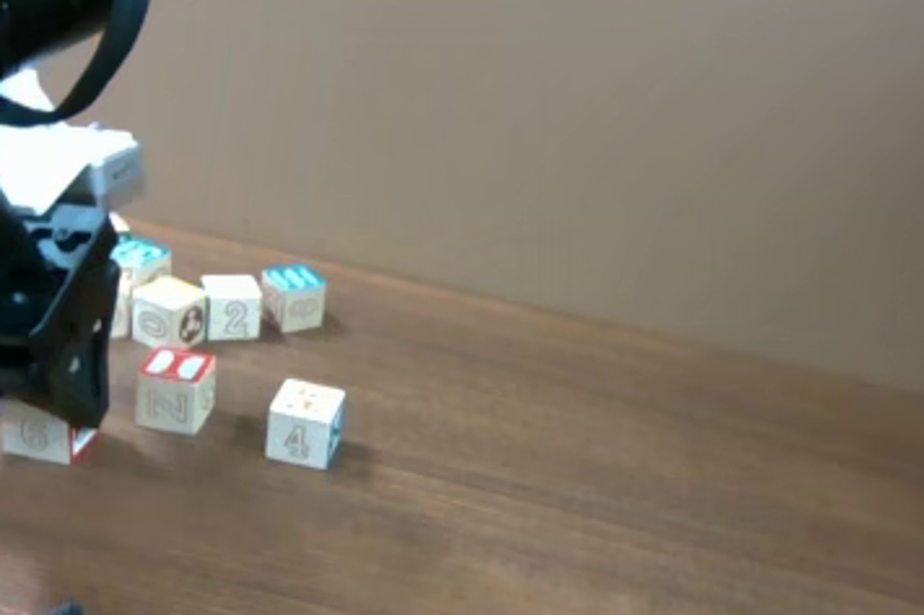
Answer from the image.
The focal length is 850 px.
Would you say the cube at (x=307, y=408) is wider than 2 cm? Yes or no? yes
Depth of the cube at (x=307, y=408) from the viewer (centimetres)? 39.8 cm
